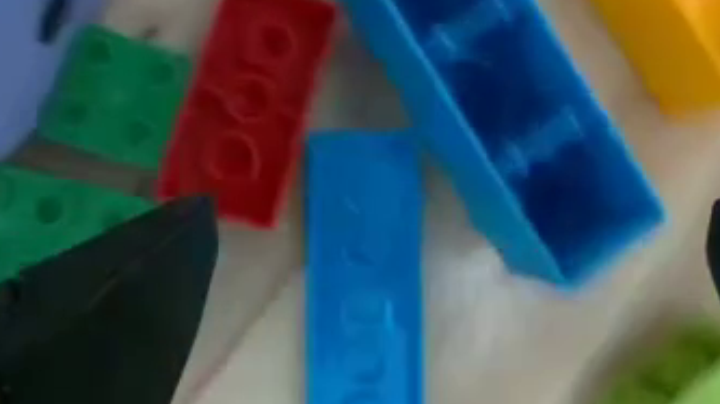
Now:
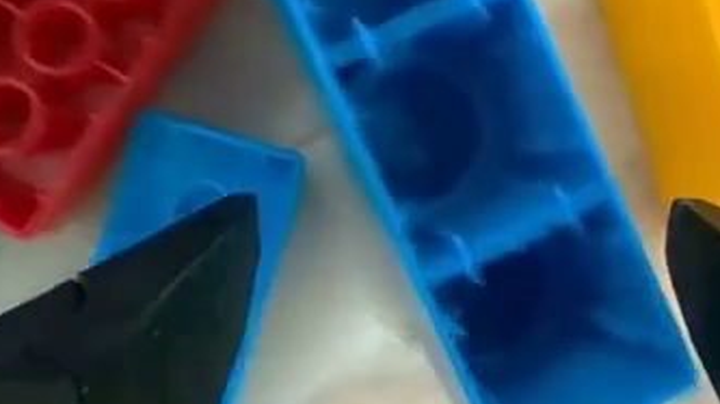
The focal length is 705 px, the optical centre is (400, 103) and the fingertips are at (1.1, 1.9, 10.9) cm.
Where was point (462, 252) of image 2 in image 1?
[518, 158]
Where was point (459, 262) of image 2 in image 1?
[516, 165]
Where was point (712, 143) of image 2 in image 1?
[672, 47]
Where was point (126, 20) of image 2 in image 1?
[290, 76]
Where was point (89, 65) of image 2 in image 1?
[276, 110]
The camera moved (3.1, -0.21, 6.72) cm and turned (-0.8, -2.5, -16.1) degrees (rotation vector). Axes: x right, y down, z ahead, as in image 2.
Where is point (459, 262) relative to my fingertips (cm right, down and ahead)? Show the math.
Same point in image 1: (516, 165)
Lens distortion: small
Corrected for the turn = (516, 165) rotated by (0.8, 2.5, 16.1) degrees = (527, 190)
Parallax in y = 190 - 262 = -72 px
Pixels from centre = 190 - 103 = 87 px
Depth = (focal length * move down - pixels from centre * move ahead) / parallax = (705 * (-0.21) - 87 * 6.72) / (-72) = (-148.05 - 584.64) / (-72) = -732.69 / (-72) = 10.2 cm
Right of the camera = (x - centre x) * depth / focal length = (459 - 400) * 10.2 / 705 = 0.9 cm
Down from the camera = (y - centre y) * depth / focal length = (262 - 103) * 10.2 / 705 = 2.3 cm
From the fingertips = (right, down, depth) - fingertips = (0.9, 2.3, 10.2) - (1.1, 1.9, 10.9) = (-0.2, 0.4, -0.7) cm
Between the fingers? yes
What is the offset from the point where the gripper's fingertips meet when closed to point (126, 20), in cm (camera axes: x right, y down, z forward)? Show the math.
Same point in image 1: (290, 76)
Lens distortion: small
Corrected for the turn = (290, 76) rotated by (0.8, 2.5, 16.1) degrees = (334, 41)
Parallax in x = 334 - 126 = 208 px
Pixels from centre = 334 - 400 = -66 px
Depth = (focal length * move right - pixels from centre * move ahead) / parallax = (705 * 3.1 - (-66) * 6.72) / 208 = (2185.5 - (-443.52)) / 208 = 2629.02 / 208 = 12.6 cm
Right of the camera = (x - centre x) * depth / focal length = (126 - 400) * 12.6 / 705 = -4.9 cm
Down from the camera = (y - centre y) * depth / focal length = (20 - 103) * 12.6 / 705 = -1.5 cm
From the fingertips = (right, down, depth) - fingertips = (-4.9, -1.5, 12.6) - (1.1, 1.9, 10.9) = (-6.0, -3.4, 1.7) cm
Between the fingers? no
